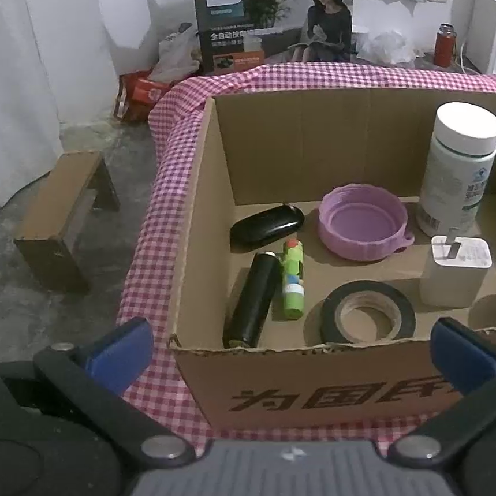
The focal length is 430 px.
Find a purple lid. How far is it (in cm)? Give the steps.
Position in the image: (360, 223)
Endpoints: (318, 233), (407, 212)
Apparent size = √((407 - 318)² + (233 - 212)²) = 91 px
Real size ≈ 7.5 cm
Distance = focal length × real size / apparent size = 430 × 7.5 / 91 = 35.4 cm
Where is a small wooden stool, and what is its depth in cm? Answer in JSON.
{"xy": [63, 220], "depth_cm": 80.2}
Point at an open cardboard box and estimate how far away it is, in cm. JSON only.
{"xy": [201, 185], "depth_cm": 24.7}
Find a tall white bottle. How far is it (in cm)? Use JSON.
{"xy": [461, 168], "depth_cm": 29.4}
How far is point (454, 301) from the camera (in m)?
0.294
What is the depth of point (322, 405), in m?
0.211
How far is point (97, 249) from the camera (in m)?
0.979
